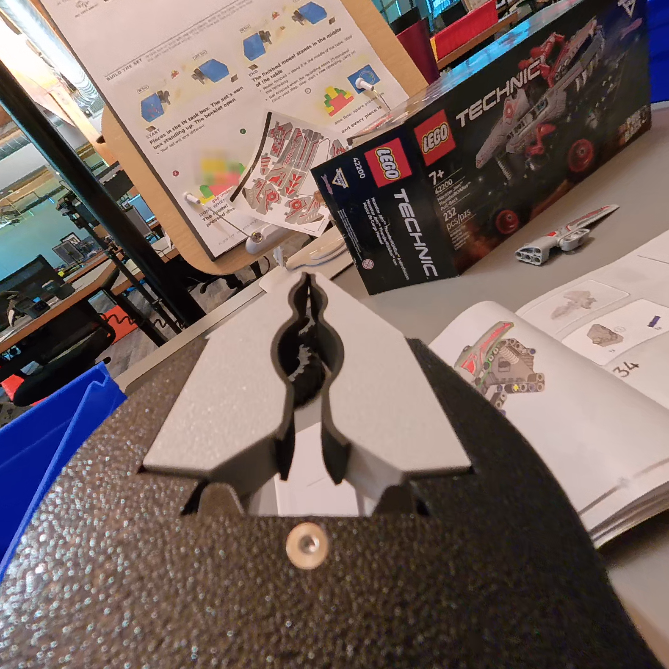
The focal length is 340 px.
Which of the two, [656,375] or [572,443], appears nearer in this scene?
[572,443]

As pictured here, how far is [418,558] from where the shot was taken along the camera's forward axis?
52mm

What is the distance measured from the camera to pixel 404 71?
0.379m

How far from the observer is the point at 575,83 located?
0.293 metres

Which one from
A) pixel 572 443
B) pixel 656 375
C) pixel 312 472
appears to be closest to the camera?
pixel 572 443

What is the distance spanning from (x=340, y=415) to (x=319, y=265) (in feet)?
1.386

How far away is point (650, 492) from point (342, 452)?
123mm

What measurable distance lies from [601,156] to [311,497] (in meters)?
0.403

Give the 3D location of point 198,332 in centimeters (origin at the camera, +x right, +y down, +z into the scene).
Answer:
(-21.3, -0.5, 51.3)

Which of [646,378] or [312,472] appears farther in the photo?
[312,472]

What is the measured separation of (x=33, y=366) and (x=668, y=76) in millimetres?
3069

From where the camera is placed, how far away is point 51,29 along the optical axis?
2.923 meters

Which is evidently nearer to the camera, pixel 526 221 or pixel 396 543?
pixel 396 543

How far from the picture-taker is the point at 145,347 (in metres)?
2.875

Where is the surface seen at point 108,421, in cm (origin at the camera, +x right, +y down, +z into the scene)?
(-4.9, 1.8, 7.1)

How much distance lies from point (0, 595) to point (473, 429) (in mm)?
84

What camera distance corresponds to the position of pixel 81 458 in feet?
0.209

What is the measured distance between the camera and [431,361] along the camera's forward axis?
0.303 feet

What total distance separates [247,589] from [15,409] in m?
2.903

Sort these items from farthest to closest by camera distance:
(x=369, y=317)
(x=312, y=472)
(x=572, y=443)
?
1. (x=312, y=472)
2. (x=572, y=443)
3. (x=369, y=317)

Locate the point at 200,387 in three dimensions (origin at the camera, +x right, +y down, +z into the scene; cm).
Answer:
(-3.3, 1.2, 8.0)

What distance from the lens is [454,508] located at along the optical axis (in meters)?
0.062

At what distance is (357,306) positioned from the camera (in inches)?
4.40
